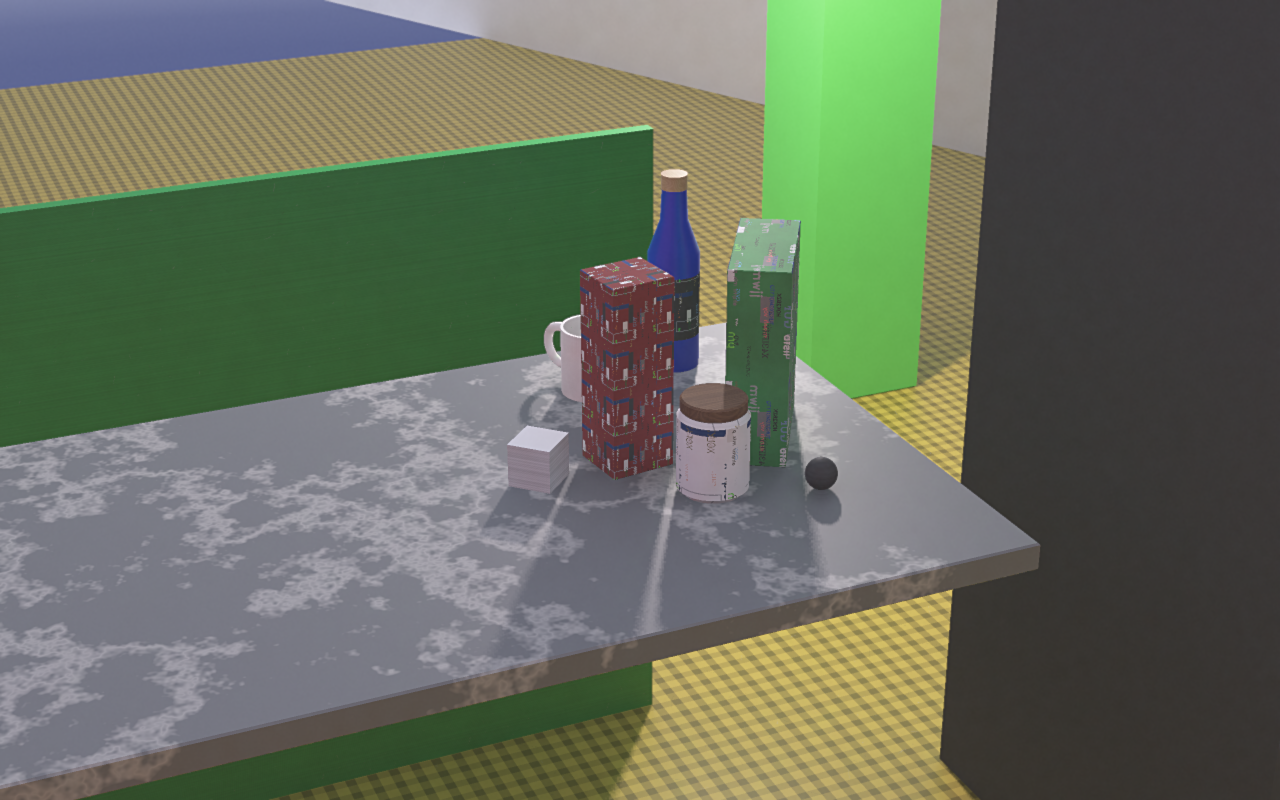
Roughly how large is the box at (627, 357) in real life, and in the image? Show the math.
Physical size ≈ 22.3 cm
Endpoints: (627, 260), (627, 476)
Apparent size = 476 - 260 = 216 px
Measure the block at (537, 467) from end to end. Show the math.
Physical size ≈ 6.6 cm
Endpoints: (537, 427), (537, 491)
Apparent size = 491 - 427 = 64 px
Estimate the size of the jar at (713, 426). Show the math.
Physical size ≈ 12.0 cm
Endpoints: (713, 383), (713, 503)
Apparent size = 503 - 383 = 120 px
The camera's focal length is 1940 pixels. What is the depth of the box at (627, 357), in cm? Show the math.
Depth = focal length * physical size / apparent size = 1940 * 22.3 / 216 = 200.3 cm
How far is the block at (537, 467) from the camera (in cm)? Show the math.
Depth = focal length * physical size / apparent size = 1940 * 6.6 / 64 = 200.1 cm
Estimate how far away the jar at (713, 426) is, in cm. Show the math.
Depth = focal length * physical size / apparent size = 1940 * 12.0 / 120 = 194.0 cm
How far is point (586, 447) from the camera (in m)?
2.036
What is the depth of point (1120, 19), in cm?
216.4
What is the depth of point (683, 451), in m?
1.937
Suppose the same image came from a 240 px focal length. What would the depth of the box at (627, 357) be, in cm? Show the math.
Depth = focal length * physical size / apparent size = 240 * 22.3 / 216 = 24.8 cm
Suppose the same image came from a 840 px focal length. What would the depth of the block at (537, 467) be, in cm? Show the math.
Depth = focal length * physical size / apparent size = 840 * 6.6 / 64 = 86.6 cm
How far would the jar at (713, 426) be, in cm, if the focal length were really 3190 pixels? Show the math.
Depth = focal length * physical size / apparent size = 3190 * 12.0 / 120 = 319.0 cm
